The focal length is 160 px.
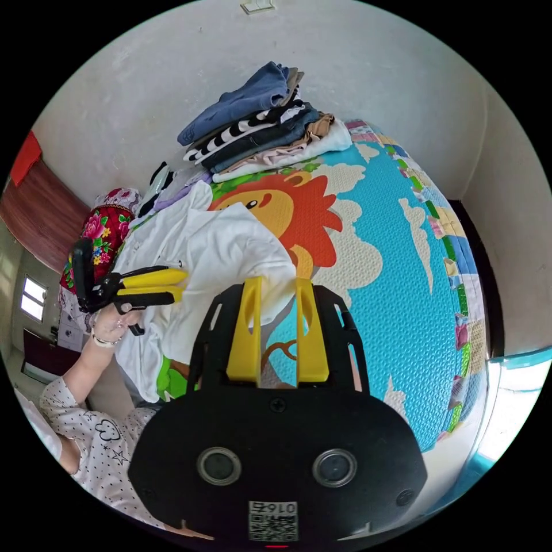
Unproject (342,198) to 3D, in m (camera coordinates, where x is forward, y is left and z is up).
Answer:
(0.276, -0.126, 0.161)

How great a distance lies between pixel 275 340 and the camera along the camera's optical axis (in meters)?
0.219

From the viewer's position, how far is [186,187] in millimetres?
535

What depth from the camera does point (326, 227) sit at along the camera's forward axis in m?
0.261

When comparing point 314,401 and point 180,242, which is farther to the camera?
point 180,242

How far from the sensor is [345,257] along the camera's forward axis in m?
0.228

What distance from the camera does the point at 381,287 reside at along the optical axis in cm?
19.2

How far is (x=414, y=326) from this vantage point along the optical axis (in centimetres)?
15.6

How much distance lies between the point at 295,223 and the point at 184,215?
0.414 metres

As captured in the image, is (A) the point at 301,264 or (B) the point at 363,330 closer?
(B) the point at 363,330

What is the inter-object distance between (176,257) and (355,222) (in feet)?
1.367

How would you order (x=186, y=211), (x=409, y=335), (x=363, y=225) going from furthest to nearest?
(x=186, y=211)
(x=363, y=225)
(x=409, y=335)

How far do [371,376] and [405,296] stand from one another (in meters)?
0.112

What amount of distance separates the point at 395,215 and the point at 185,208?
619 mm

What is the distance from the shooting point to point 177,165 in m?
0.744

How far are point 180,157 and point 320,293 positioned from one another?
1138 millimetres

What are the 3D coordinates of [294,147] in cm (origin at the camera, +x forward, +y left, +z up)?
(35.7, -4.7, 36.9)

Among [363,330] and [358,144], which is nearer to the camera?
[363,330]

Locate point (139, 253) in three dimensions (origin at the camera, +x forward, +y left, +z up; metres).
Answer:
(0.498, 0.551, 0.107)

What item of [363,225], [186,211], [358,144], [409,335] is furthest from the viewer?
[186,211]

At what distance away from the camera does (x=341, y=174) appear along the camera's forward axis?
12.16 inches

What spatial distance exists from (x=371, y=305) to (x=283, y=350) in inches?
5.19

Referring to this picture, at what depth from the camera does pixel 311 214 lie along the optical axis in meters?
0.286
